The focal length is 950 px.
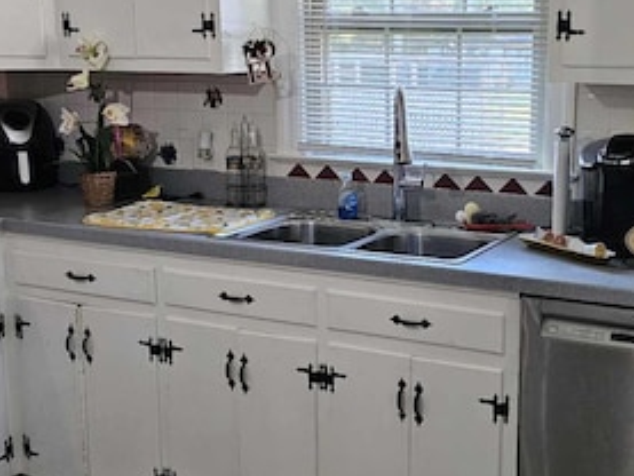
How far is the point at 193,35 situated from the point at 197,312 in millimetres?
941

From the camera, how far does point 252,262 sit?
9.25 ft

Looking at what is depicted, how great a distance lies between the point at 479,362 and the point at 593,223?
53cm

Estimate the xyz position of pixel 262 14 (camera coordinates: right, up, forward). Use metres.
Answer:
(-0.19, 0.78, 3.37)

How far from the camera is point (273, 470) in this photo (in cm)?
289

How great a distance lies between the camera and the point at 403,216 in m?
3.12

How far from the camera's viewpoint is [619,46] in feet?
8.14

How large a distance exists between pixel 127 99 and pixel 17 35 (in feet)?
1.52

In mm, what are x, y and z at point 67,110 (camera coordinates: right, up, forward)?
(-932, 481, 3743)

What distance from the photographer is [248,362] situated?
9.44 ft

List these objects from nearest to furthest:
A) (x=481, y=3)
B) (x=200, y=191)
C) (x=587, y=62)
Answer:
(x=587, y=62) < (x=481, y=3) < (x=200, y=191)

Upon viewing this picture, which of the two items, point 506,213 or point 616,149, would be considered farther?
point 506,213

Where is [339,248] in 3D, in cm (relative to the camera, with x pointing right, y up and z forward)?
(7, -3, 279)

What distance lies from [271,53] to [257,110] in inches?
9.4

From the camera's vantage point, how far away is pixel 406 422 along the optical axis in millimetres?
2631

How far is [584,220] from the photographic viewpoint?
2.69m

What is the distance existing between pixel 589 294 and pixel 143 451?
1.58 m

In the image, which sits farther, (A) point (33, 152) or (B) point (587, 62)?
(A) point (33, 152)

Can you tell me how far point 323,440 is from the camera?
278 centimetres

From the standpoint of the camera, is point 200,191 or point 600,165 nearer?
point 600,165

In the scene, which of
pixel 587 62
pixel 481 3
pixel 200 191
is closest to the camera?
pixel 587 62

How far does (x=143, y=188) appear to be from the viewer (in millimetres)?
3653

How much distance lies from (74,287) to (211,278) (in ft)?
1.78
